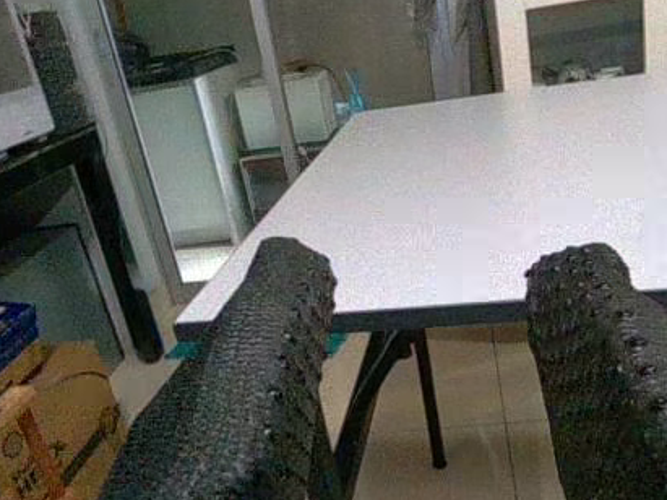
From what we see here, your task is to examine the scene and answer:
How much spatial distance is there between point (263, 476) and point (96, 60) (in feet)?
5.720

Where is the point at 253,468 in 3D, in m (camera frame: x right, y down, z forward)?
(-0.007, 0.020, 0.062)

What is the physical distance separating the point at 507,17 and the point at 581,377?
1.240 m

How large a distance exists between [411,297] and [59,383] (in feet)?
2.970

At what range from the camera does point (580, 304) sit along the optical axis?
8.5 centimetres

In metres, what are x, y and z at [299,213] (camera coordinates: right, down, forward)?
(-0.034, -0.036, 0.648)

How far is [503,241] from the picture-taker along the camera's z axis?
1.612 feet

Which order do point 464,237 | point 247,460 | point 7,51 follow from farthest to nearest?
point 7,51 > point 464,237 > point 247,460

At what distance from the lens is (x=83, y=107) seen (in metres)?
1.460

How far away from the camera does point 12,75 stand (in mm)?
1229

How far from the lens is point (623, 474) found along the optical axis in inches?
2.65

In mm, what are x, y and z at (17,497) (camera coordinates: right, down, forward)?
(-438, 343, 960)

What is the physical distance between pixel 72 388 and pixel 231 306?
47.53 inches

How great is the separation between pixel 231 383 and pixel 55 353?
1.251 metres

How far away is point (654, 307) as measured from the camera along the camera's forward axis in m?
0.079

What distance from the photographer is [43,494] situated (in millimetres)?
952

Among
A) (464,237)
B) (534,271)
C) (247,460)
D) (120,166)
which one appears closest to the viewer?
(247,460)

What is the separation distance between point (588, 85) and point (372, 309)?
0.616m

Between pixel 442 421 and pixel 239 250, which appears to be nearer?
pixel 239 250

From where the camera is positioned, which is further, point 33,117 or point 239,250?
point 33,117

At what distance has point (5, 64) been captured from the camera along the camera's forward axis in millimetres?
1217

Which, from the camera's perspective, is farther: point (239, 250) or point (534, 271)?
point (239, 250)

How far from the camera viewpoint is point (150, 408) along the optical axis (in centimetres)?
6.9
